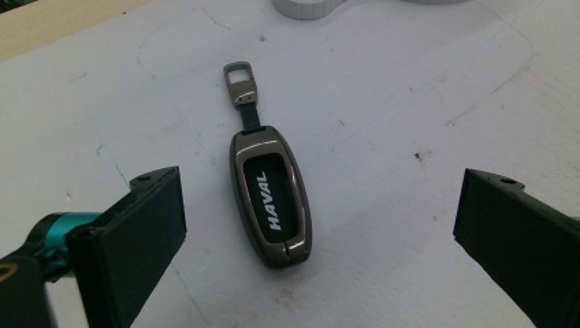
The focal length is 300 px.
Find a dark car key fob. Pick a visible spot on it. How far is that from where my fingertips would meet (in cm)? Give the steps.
Where the fingertips would meet: pixel (315, 183), depth: about 11.4 cm
Dark car key fob: pixel (267, 179), depth: about 17.9 cm
Forward = object depth - fingertip depth = 17.9 - 11.4 = 6.5 cm
Right of the fingertips: about -2.3 cm
Down from the fingertips: about 0.2 cm
Straight-line distance = sqrt(forward^2 + right^2 + down^2) = sqrt(6.5^2 + (-2.3)^2 + 0.2^2) = 6.9 cm
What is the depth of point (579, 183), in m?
0.202
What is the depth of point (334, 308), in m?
0.164
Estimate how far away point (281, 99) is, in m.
0.223
